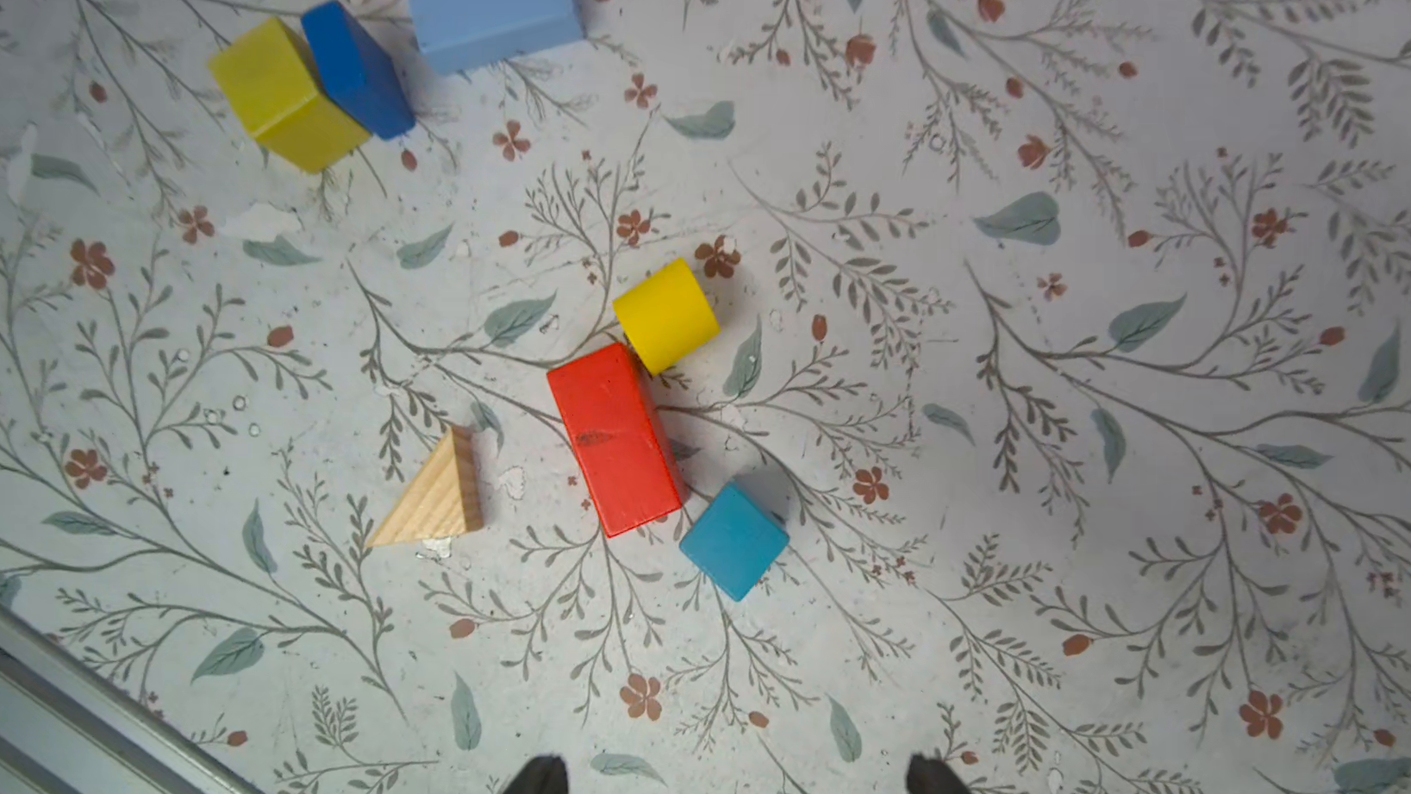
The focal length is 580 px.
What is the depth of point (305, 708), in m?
0.24
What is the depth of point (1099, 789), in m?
0.23
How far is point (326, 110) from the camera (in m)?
0.21
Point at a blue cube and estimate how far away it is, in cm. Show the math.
Pixel: (735, 539)
Opposite edges: (703, 513), (766, 572)
Size in the image = √((766 − 703)² + (572 − 513)²) = 86 px
Real size ≈ 3.0 cm
Depth = focal length × real size / size in the image = 580 × 3.0 / 86 = 20.2 cm
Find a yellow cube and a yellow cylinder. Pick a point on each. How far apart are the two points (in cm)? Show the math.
Yellow cube: at (287, 112), depth ≈ 20.4 cm
Yellow cylinder: at (666, 316), depth ≈ 20.5 cm
Gap in the image plane ≈ 15.0 cm
Depth gap = 20.5 − 20.4 = 0.1 cm
Straight-line distance = √(gap in the image plane² + depth gap²) = √(15.0² + 0.1²) = 15.0 cm
